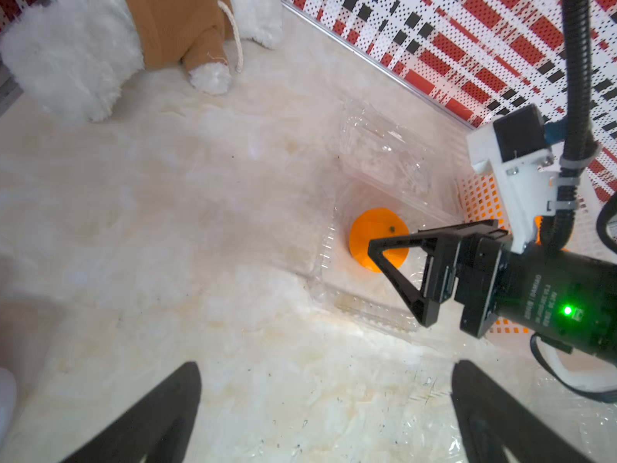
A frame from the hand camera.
**Question:** Depth comparison between pixel (447, 423) and pixel (283, 359): which is farther? Reply in plain English.
**Answer:** Comparing pixel (283, 359) and pixel (447, 423), the more distant object is pixel (447, 423).

**Question:** Which is closer to where the photo was taken from, pixel (453, 413) or pixel (138, 60)? Reply in plain English.
**Answer:** Between pixel (453, 413) and pixel (138, 60), the one more in the foreground is pixel (138, 60).

**Question:** Please give distance of pixel (453, 413) from pixel (475, 429). A rough figure will do. Reply in plain English.
**Answer:** The Euclidean distance from pixel (453, 413) to pixel (475, 429) measures 31 cm.

